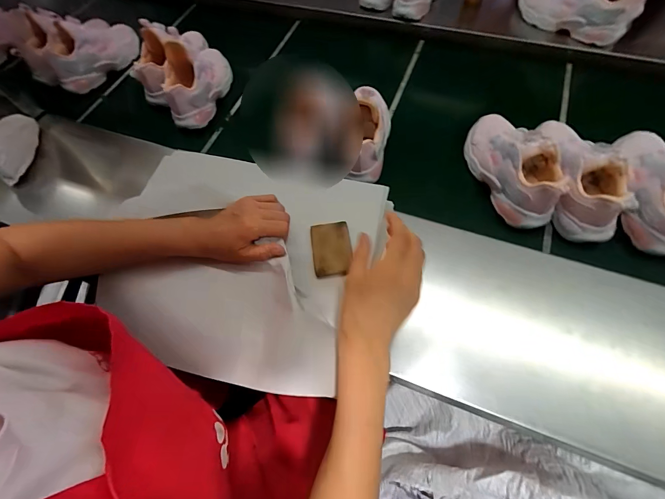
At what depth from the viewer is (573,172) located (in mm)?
455

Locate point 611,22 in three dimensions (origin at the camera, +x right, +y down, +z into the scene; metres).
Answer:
(0.533, -0.433, 0.609)

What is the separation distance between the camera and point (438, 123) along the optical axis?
1.080m

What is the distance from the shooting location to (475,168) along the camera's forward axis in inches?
21.68

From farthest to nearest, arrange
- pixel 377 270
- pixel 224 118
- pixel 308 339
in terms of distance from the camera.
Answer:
pixel 224 118, pixel 308 339, pixel 377 270

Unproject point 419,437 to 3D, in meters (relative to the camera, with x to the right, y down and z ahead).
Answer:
(0.187, 0.405, 0.687)

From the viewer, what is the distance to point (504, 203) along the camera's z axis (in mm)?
505

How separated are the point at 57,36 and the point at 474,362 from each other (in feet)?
5.036

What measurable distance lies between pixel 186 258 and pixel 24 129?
1.676 feet

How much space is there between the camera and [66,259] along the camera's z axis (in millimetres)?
370

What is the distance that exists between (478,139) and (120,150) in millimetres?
664

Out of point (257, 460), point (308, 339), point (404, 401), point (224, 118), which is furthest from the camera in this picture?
point (404, 401)

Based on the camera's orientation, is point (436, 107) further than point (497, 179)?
Yes

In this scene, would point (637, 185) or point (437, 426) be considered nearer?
point (637, 185)

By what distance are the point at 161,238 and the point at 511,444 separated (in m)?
0.741

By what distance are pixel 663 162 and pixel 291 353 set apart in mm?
580

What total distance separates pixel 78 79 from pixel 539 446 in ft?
3.908

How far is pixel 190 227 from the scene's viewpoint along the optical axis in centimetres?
39.8

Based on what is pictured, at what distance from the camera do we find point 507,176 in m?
0.490

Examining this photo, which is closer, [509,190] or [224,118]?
[509,190]

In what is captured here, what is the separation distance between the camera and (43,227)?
0.375m

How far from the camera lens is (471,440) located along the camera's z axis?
0.685m

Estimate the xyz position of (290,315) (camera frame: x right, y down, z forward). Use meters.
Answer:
(-0.045, 0.071, 0.342)
